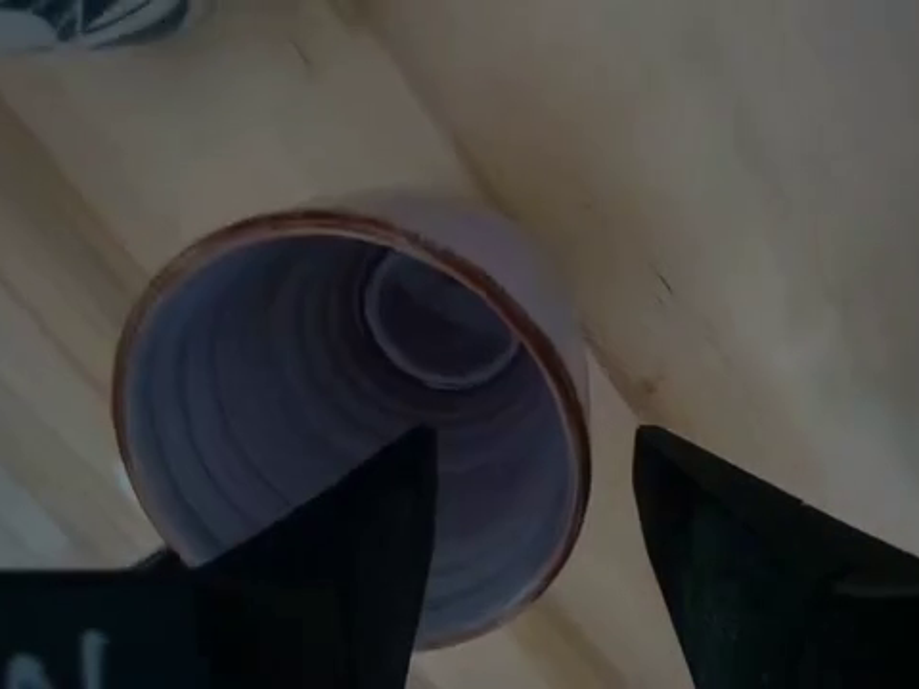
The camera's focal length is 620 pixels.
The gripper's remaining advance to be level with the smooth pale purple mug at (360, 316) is 0.08 meters.
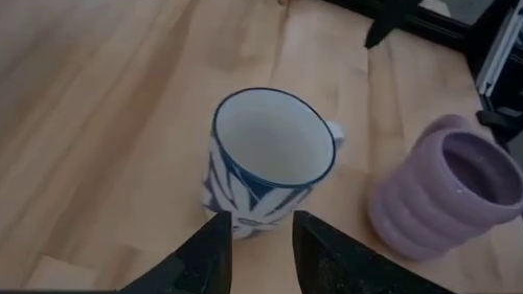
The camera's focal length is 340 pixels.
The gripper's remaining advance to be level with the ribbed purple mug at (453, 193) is 0.13 meters.
